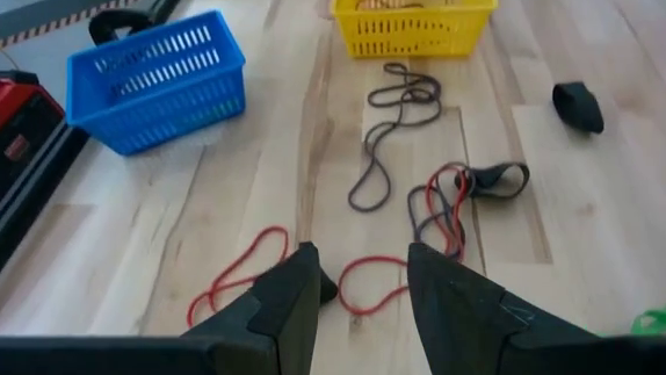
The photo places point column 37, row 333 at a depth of 0.251 m.
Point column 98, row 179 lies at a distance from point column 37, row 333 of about 0.136 m.
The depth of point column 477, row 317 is 0.065 m.
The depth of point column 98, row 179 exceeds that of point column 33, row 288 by 0.061 m.
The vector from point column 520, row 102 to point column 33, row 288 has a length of 0.423 m.
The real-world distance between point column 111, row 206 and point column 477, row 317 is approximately 0.327 m.
